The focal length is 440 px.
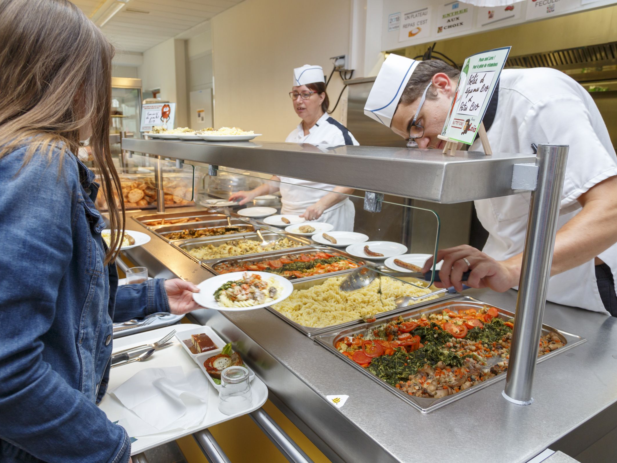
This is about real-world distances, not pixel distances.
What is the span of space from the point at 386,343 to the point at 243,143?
36.3 inches

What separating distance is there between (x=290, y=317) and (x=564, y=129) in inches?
42.6

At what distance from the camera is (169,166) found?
131 inches

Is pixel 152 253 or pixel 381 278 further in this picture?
pixel 152 253

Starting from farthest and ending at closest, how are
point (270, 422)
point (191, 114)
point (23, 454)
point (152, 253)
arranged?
1. point (191, 114)
2. point (152, 253)
3. point (270, 422)
4. point (23, 454)

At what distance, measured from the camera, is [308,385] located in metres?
1.16

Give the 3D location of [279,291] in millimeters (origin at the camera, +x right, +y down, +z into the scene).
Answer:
(-100, 208, 1524)

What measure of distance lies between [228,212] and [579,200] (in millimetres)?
1909

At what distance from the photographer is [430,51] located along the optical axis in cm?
408

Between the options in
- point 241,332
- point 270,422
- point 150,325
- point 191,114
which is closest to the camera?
point 270,422

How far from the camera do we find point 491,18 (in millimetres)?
3301

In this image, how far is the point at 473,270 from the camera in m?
1.29

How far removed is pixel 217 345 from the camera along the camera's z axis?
61.4 inches

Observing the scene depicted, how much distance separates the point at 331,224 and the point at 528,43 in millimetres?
3837

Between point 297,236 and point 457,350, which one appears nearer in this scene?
point 457,350

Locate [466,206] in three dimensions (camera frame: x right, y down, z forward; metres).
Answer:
(1.62, -0.26, 4.58)

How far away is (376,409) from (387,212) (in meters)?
0.51

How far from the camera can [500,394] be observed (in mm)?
1129

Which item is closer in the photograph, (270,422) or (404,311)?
(270,422)

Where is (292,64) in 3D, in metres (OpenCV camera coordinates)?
(-0.21, -2.19, 5.79)

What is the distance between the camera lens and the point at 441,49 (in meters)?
4.90

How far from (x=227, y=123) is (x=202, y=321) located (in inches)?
255

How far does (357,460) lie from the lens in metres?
1.01
